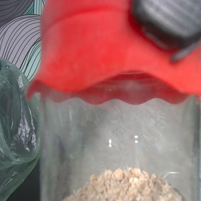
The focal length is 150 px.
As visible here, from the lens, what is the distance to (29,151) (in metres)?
0.193

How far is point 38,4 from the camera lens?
67.0 cm

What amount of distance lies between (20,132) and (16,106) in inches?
1.21

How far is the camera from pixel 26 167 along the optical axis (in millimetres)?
196

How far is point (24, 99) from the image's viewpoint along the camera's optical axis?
0.684 feet

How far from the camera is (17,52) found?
0.644m

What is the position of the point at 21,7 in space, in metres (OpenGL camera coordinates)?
(-0.295, 0.328, -0.624)

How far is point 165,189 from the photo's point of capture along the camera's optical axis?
0.466 feet

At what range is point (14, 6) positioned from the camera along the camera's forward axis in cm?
60.5

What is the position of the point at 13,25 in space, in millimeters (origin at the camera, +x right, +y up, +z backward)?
(-319, 262, -617)

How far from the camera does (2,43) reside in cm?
60.0

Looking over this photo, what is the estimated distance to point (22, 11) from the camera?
63.0cm

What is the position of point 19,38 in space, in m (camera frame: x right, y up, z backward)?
(-0.314, 0.226, -0.641)
